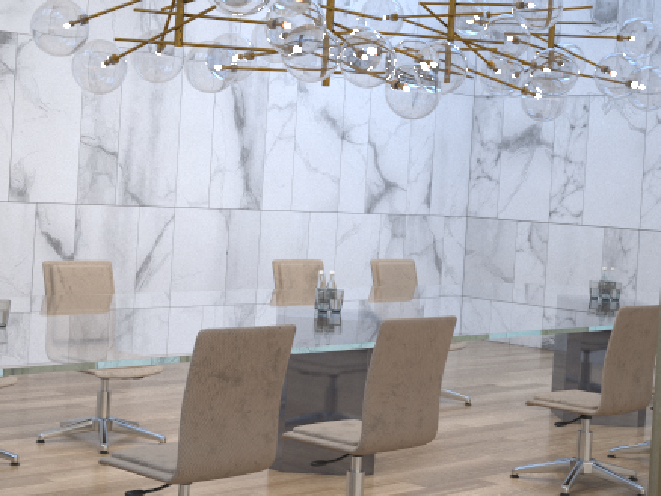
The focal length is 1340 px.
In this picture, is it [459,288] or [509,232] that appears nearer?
[459,288]

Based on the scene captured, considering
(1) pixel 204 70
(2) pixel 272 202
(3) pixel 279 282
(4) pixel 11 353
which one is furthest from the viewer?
(2) pixel 272 202

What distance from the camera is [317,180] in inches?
483

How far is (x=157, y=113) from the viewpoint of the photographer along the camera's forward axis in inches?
426

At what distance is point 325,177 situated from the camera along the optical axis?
486 inches

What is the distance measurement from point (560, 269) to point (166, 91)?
453 cm

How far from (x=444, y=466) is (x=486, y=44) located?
8.35 feet

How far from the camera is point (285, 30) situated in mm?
5938

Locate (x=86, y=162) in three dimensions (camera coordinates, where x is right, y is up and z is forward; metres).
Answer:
(-1.90, 0.67, 10.33)

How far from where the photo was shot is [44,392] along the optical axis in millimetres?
9016

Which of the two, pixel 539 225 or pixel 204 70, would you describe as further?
pixel 539 225

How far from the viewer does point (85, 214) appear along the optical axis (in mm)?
10361

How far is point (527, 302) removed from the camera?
8.66 meters

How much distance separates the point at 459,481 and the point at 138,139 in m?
4.71

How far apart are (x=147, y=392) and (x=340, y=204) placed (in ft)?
12.4

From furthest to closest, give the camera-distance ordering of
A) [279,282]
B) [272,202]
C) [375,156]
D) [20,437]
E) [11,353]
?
1. [375,156]
2. [272,202]
3. [279,282]
4. [20,437]
5. [11,353]

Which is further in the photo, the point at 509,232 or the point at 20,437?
the point at 509,232

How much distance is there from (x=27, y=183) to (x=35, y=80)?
0.77 meters

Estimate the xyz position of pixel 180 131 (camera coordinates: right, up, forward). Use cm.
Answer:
(-124, 96, 1101)

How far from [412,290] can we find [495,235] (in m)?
4.80

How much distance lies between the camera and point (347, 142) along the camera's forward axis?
493 inches

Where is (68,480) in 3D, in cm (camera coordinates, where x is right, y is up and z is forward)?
(-129, -114, 657)

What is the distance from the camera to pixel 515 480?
7239 millimetres
